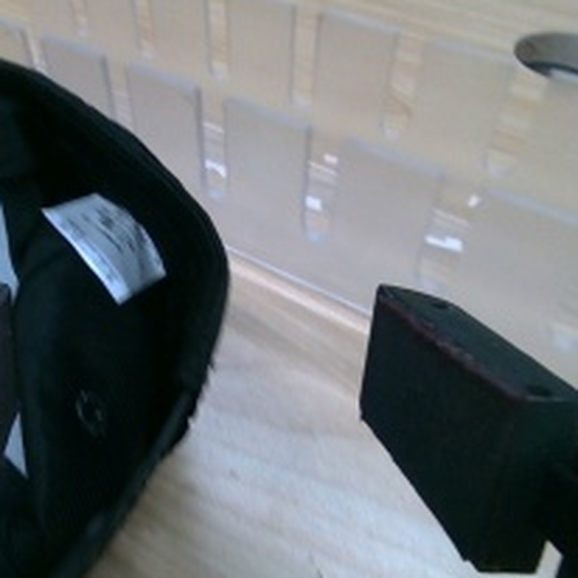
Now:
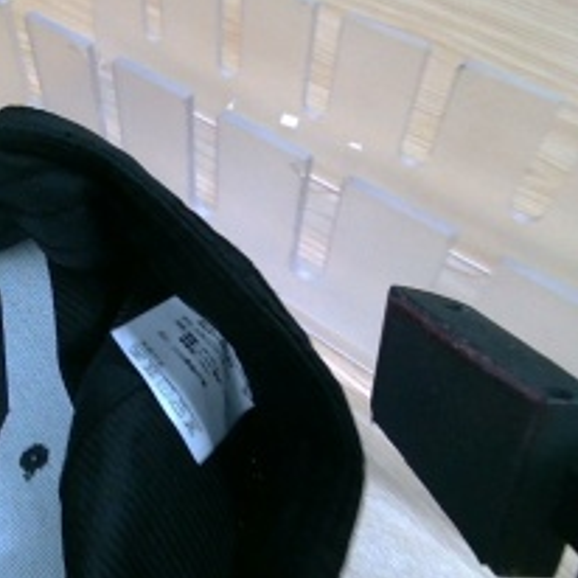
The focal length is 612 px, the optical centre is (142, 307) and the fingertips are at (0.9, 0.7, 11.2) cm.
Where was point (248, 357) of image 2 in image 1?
[160, 239]
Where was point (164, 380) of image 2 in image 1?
[86, 244]
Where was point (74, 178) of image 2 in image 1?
[8, 102]
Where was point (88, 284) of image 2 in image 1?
[27, 192]
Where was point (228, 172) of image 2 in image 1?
[141, 114]
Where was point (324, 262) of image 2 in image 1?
[226, 180]
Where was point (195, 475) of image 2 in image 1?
[116, 309]
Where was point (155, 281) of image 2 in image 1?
[79, 183]
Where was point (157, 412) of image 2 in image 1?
[81, 265]
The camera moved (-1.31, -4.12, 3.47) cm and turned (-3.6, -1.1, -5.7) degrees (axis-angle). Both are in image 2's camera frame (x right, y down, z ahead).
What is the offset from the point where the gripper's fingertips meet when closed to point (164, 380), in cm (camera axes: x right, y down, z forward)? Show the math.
In image 1: (86, 244)
Lens distortion: small
Corrected for the turn = (86, 244) rotated by (3.6, 1.1, 5.7) degrees = (106, 200)
Disparity in y = 200 - 380 = -180 px
Pixels from centre = 200 - 307 = -107 px
Depth = (focal length · move down - pixels from centre · move ahead) / disparity = (612 · (-4.12) - (-107) · 3.47) / (-180) = (-2521.44 - (-371.29)) / (-180) = -2150.15 / (-180) = 11.9 cm
Right of the camera = (x - centre x) · depth / focal length = (164 - 142) · 11.9 / 612 = 0.4 cm
Down from the camera = (y - centre y) · depth / focal length = (380 - 307) · 11.9 / 612 = 1.4 cm
Offset = (right, down, depth) - fingertips = (0.4, 1.4, 11.9) - (0.9, 0.7, 11.2) = (-0.5, 0.7, 0.7) cm
Between the fingers? yes
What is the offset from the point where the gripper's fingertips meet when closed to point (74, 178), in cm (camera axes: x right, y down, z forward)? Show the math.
In image 1: (8, 102)
Lens distortion: small
Corrected for the turn = (8, 102) rotated by (3.6, 1.1, 5.7) degrees = (41, 47)
Disparity in y = 47 - 178 = -131 px
Pixels from centre = 47 - 307 = -260 px
Depth = (focal length · move down - pixels from centre · move ahead) / disparity = (612 · (-4.12) - (-260) · 3.47) / (-131) = (-2521.44 - (-902.2)) / (-131) = -1619.24 / (-131) = 12.4 cm
Right of the camera = (x - centre x) · depth / focal length = (74 - 142) · 12.4 / 612 = -1.4 cm
Down from the camera = (y - centre y) · depth / focal length = (178 - 307) · 12.4 / 612 = -2.6 cm
Offset = (right, down, depth) - fingertips = (-1.4, -2.6, 12.4) - (0.9, 0.7, 11.2) = (-2.3, -3.3, 1.2) cm
Between the fingers? no
